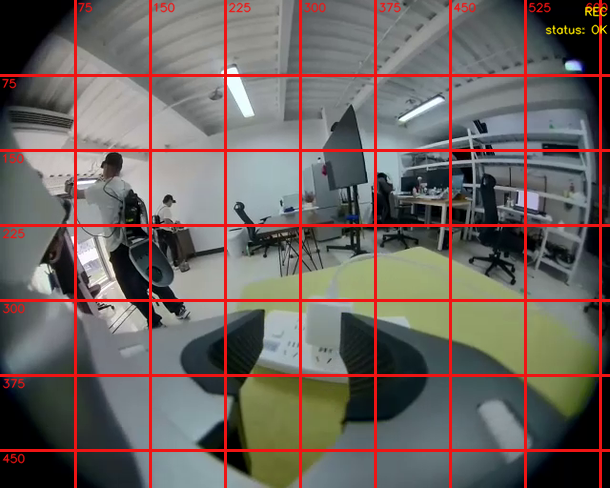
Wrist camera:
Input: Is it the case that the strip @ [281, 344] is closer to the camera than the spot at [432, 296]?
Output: Yes.
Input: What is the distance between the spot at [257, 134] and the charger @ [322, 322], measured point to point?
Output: 3.58 metres.
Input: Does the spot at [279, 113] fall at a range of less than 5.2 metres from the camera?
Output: Yes.
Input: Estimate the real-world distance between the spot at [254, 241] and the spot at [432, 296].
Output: 2.89 metres.
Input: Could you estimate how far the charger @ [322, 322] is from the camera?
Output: 0.15 metres.
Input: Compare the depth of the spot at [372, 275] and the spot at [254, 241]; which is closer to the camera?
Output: The spot at [372, 275].
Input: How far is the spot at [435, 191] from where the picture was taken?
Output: 2.01 metres.
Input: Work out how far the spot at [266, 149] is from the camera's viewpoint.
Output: 2.70 metres.
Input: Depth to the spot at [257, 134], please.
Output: 2.59 metres.
